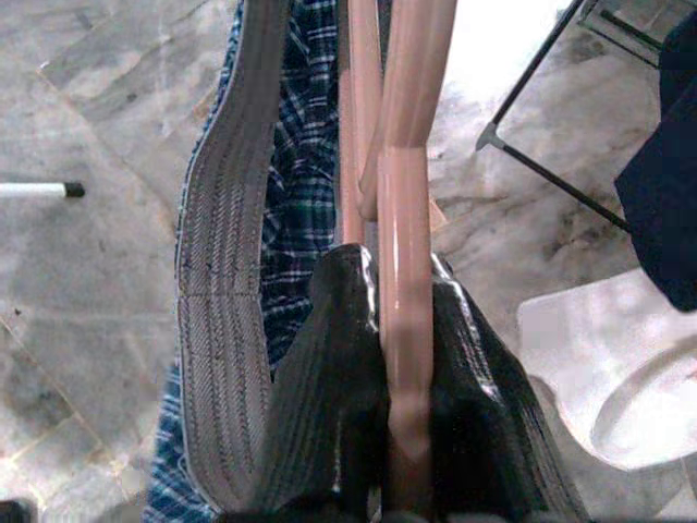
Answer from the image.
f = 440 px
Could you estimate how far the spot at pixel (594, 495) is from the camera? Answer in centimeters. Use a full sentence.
The spot at pixel (594, 495) appears at a camera distance of 72.5 centimeters.

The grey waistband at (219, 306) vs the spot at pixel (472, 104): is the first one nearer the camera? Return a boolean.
True

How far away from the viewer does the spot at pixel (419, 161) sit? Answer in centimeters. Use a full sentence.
The spot at pixel (419, 161) is at a depth of 6.6 centimeters.

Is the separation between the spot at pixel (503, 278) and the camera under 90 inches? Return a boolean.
True

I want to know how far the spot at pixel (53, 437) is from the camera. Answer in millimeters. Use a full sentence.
Seen from the camera, the spot at pixel (53, 437) lies at a depth of 627 millimeters.

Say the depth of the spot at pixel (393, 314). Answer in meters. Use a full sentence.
The spot at pixel (393, 314) lies at roughly 0.062 meters from the camera.

